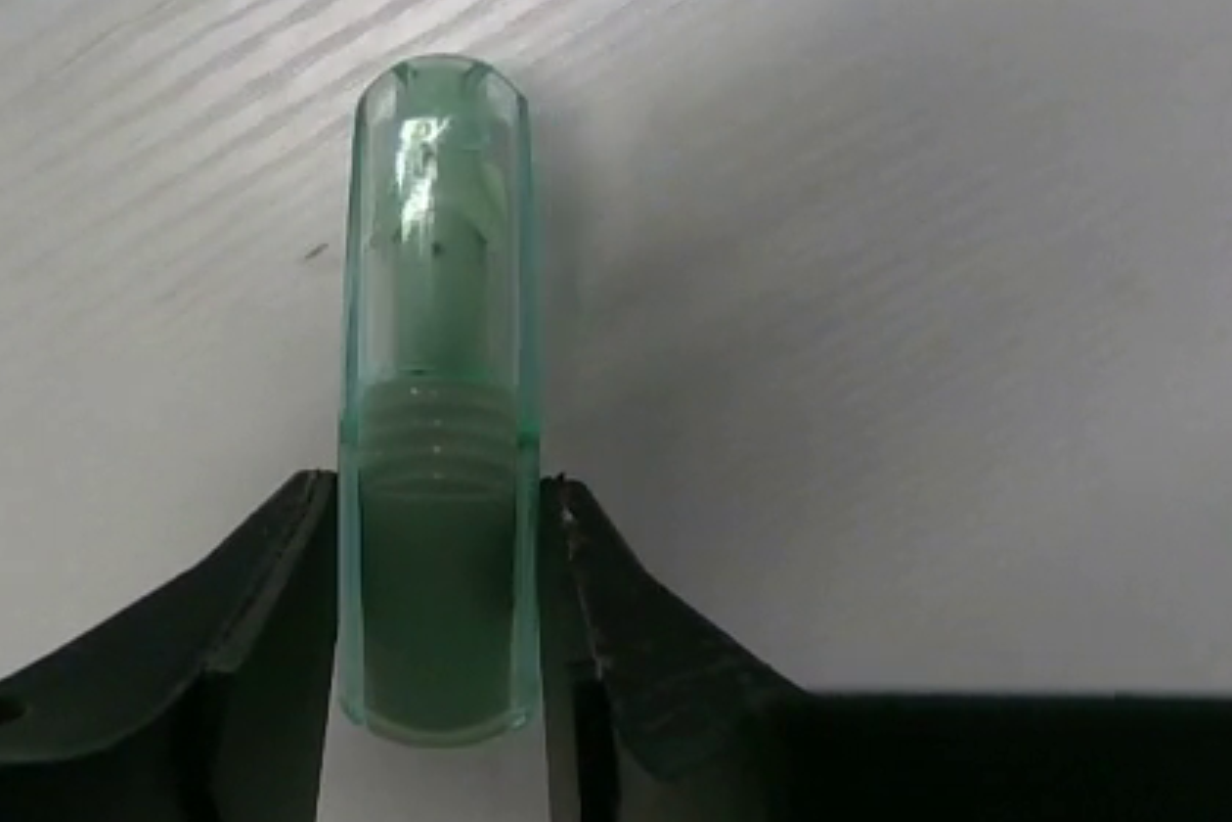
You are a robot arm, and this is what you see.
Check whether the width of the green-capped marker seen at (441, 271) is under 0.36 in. No
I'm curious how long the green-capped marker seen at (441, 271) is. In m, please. I'd say 0.083 m.
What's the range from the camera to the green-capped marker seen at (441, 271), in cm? Roughly 13.3 cm.
